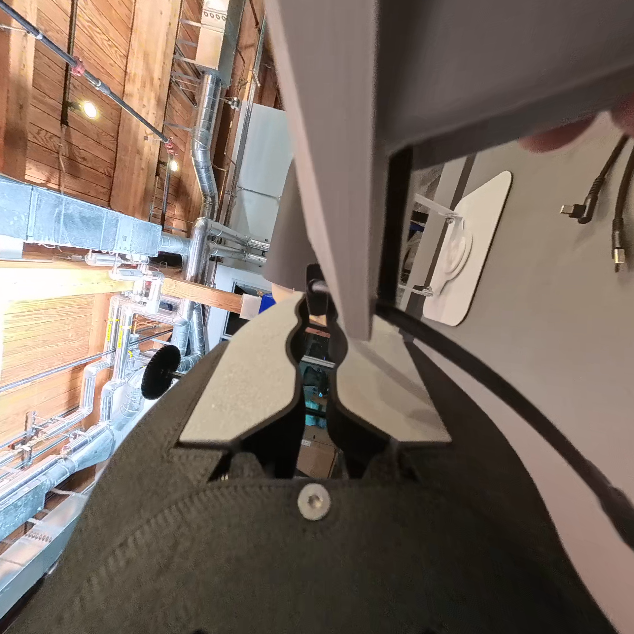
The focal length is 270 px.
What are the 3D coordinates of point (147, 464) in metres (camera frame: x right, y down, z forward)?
(-0.037, 0.032, 0.058)

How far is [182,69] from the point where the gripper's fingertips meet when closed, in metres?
4.864

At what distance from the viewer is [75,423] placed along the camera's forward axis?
9.744 ft

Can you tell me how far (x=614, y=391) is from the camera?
0.175m

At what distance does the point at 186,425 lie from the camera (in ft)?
0.217

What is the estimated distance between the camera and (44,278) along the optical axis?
1931mm

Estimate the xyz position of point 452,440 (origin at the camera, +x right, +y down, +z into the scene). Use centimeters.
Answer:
(3.2, 2.9, 6.3)

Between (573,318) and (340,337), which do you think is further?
(573,318)

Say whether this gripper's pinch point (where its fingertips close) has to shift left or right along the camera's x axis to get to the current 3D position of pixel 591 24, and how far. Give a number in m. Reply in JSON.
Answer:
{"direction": "right", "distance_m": 0.029}

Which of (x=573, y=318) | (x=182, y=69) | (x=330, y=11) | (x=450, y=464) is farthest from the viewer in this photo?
(x=182, y=69)

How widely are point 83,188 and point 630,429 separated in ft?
12.218

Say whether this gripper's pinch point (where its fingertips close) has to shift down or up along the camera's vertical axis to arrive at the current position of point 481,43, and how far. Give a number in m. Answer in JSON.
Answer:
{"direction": "up", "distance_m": 0.022}

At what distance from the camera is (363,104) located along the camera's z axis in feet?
0.110

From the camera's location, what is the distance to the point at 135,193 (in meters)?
2.881

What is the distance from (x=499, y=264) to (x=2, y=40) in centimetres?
287.8

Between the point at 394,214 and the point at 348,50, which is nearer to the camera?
the point at 348,50

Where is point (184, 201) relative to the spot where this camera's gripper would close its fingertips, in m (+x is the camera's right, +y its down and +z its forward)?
(-2.023, -1.751, 3.906)

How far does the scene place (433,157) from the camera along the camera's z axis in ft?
0.217

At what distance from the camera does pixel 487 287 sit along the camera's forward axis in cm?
34.5

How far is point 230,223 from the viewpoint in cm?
472.2

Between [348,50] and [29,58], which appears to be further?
[29,58]

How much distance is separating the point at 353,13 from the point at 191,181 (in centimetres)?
483.6

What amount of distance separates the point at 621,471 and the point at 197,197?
4.767 metres

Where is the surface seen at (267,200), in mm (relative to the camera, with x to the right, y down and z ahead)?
(-869, -2036, 4653)

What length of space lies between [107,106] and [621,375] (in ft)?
12.924

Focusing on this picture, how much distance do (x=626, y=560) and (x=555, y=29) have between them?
0.251 meters

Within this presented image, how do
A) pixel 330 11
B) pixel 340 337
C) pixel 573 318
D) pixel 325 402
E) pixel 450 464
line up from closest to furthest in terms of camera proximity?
pixel 330 11 < pixel 450 464 < pixel 340 337 < pixel 573 318 < pixel 325 402
